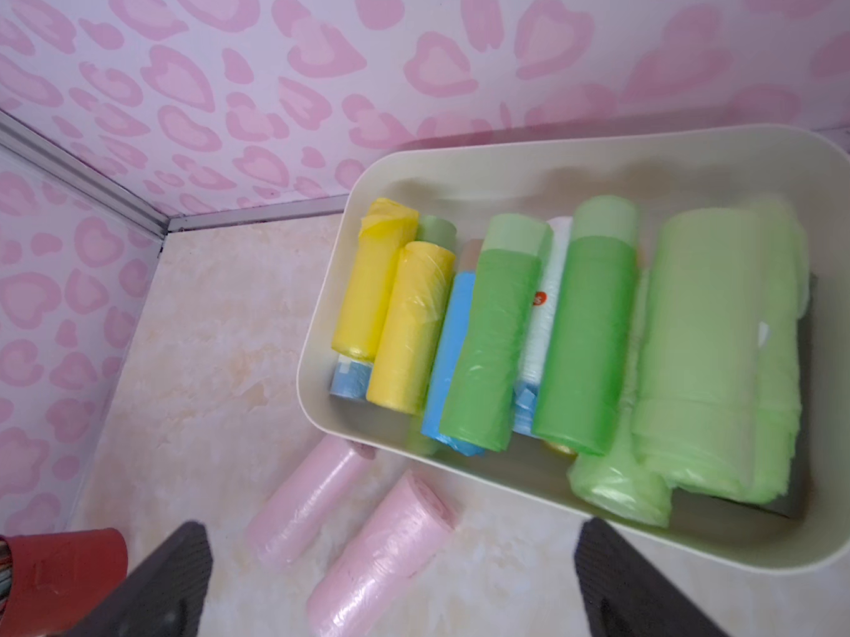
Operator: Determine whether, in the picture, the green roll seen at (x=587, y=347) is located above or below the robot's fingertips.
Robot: In the picture, the green roll seen at (x=587, y=347) is above the robot's fingertips.
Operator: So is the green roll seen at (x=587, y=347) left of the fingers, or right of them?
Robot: I'd say right.
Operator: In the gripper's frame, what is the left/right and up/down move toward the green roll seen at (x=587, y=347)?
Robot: Move the gripper 11.6 cm right and 4.1 cm down.
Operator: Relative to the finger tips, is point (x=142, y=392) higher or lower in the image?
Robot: Point (x=142, y=392) is higher in the image.
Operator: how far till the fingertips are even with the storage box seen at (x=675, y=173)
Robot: The storage box: 27.2 cm.
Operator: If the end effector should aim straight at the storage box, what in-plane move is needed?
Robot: Correction is 22.2 cm right and 2.9 cm up.
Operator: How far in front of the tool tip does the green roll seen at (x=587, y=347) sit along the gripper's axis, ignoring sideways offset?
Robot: Roughly 14.8 cm.
